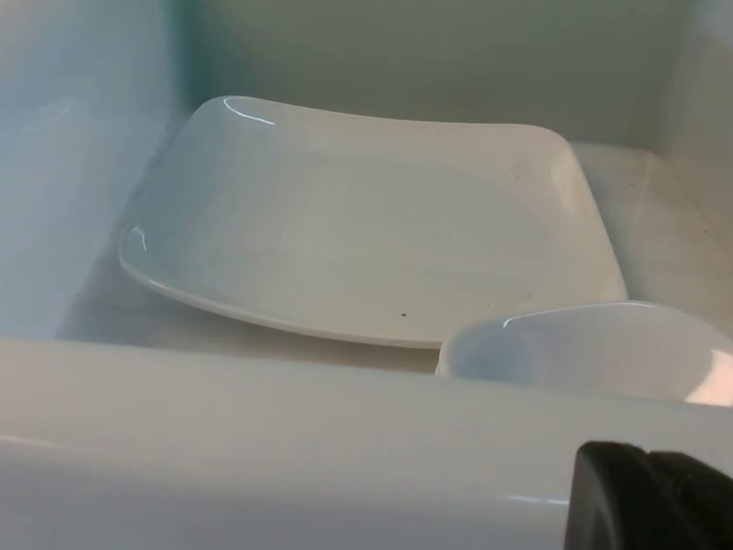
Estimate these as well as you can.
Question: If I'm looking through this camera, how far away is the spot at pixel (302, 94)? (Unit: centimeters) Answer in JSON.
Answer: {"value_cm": 59.0}

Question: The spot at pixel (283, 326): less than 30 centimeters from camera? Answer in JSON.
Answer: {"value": false}

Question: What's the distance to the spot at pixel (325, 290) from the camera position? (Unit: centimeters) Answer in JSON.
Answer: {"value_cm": 41.3}

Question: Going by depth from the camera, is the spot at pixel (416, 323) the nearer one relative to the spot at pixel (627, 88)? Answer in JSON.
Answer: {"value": true}

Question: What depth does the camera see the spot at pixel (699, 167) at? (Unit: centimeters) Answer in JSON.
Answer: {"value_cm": 53.1}

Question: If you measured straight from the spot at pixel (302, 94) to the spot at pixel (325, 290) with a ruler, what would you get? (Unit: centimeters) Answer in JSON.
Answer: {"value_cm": 22.0}

